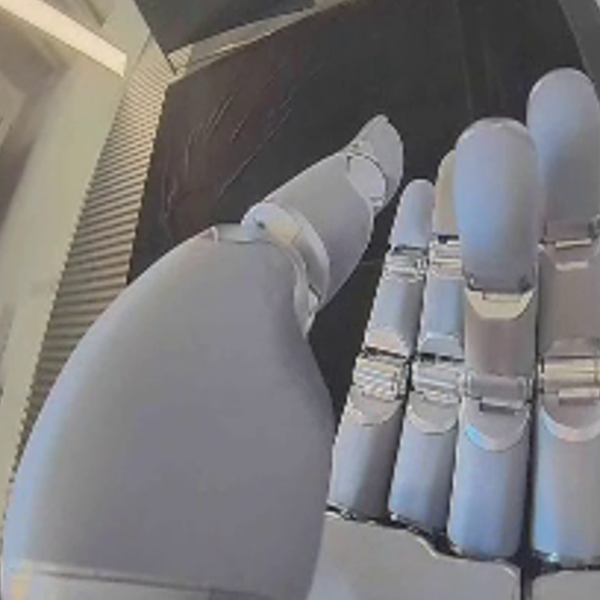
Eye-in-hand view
### From the viewpoint of this shot, is point <36, 210> under 0.9 meters away? True or false?
False

### Which would the camera see as farther away: point <110, 48> or point <307, 77>?
point <110, 48>

### Tell me the distance from the viewpoint to point <107, 269>. (Unit: meters)
1.30

